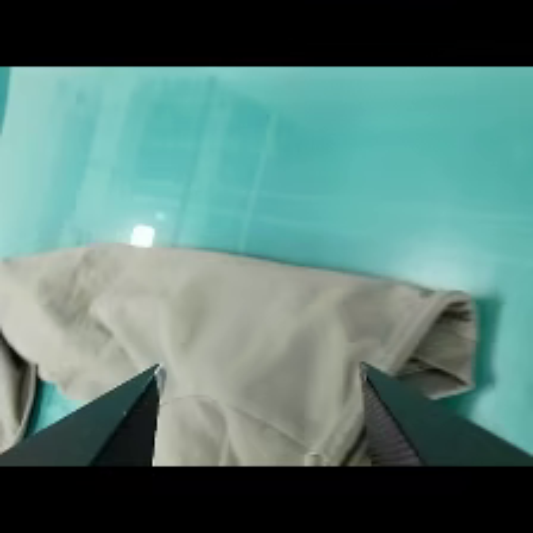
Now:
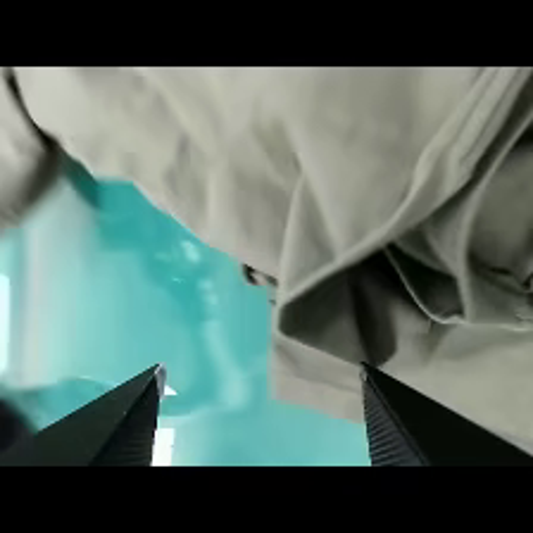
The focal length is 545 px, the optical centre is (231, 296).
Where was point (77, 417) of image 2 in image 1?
on the gripper
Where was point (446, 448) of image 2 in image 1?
on the gripper
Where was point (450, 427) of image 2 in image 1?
on the gripper
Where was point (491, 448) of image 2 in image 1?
on the gripper
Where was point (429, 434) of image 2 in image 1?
on the gripper
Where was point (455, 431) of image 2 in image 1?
on the gripper
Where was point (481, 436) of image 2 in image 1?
on the gripper
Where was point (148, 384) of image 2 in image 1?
on the gripper
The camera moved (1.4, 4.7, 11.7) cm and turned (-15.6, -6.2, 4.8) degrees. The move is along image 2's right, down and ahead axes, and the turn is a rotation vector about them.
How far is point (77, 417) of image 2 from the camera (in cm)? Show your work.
Match in image 1: it moves with the camera, so can't triangulate
Depth ≈ 12.9 cm
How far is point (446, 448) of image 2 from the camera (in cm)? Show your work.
Match in image 1: it moves with the camera, so can't triangulate
Depth ≈ 11.1 cm
